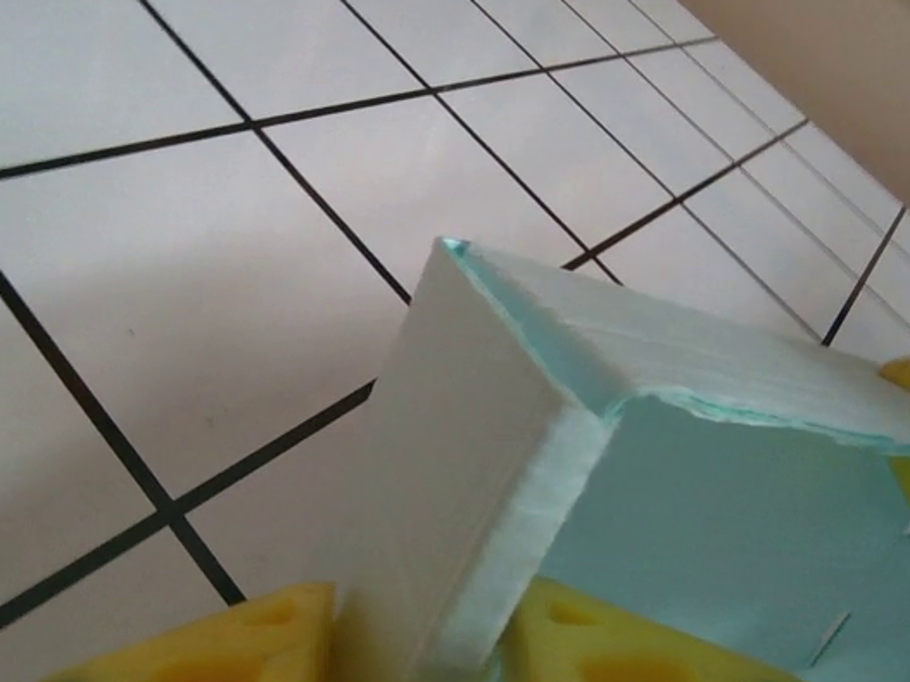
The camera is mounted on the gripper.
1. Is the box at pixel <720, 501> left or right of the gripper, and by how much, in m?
right by 0.068
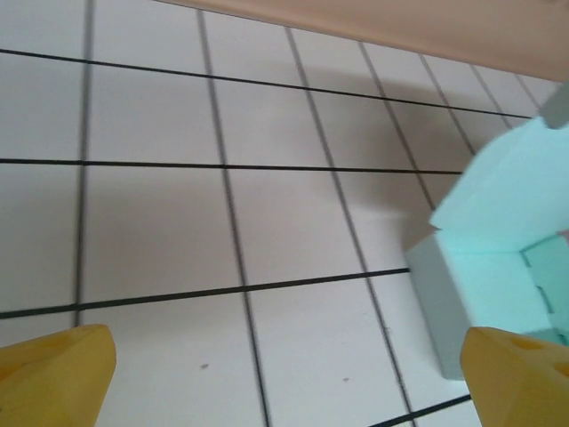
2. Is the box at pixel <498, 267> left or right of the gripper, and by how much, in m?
right by 0.203
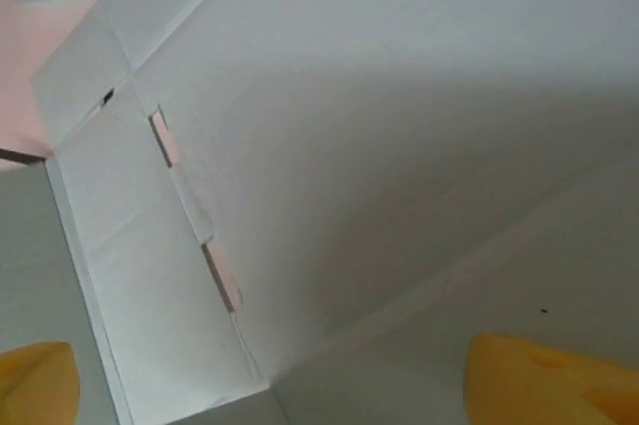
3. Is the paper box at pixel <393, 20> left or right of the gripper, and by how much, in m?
right by 0.028
